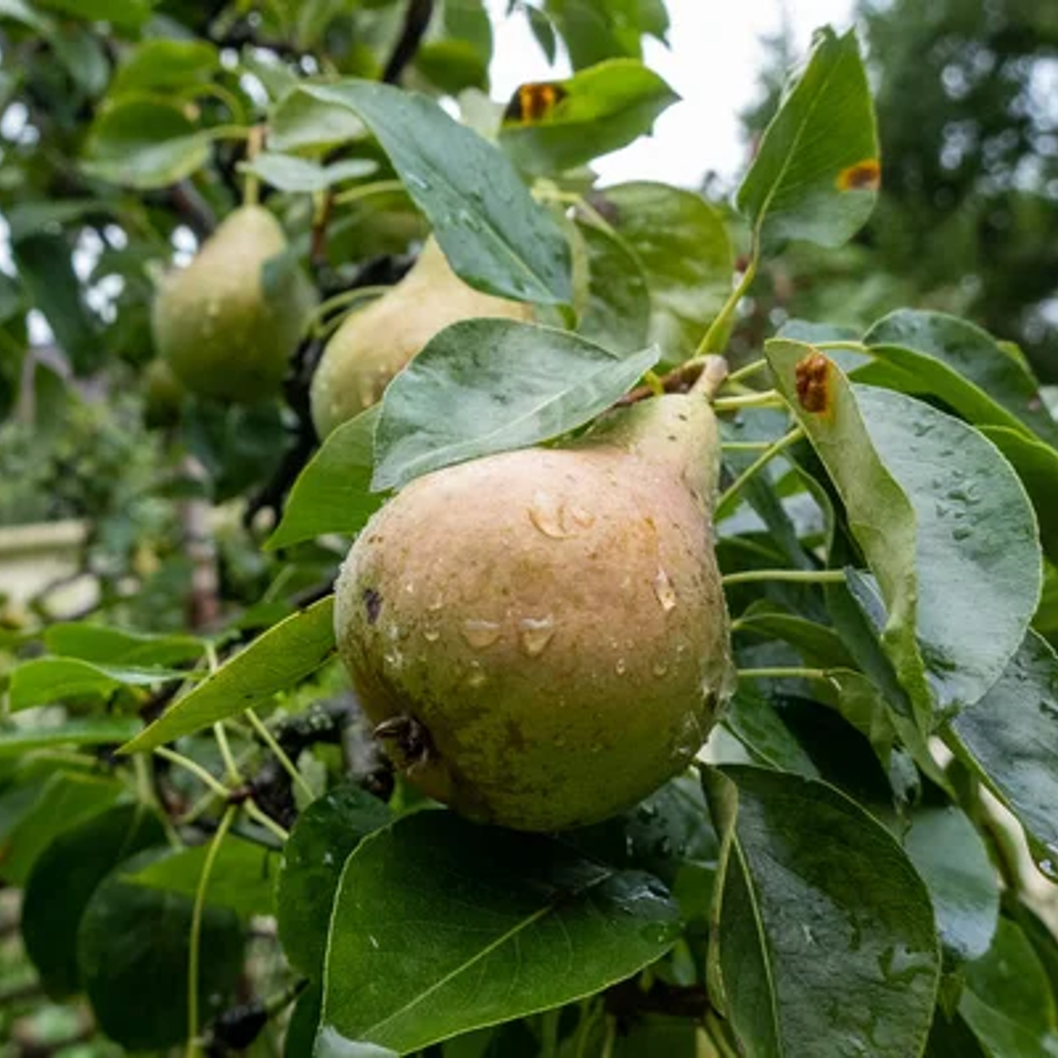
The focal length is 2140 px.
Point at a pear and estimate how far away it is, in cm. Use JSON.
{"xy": [546, 622], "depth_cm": 33.6}
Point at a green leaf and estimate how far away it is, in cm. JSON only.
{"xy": [924, 527], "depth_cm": 35.5}
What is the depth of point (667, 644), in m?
0.34
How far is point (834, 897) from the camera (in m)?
0.37
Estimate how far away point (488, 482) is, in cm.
34.8
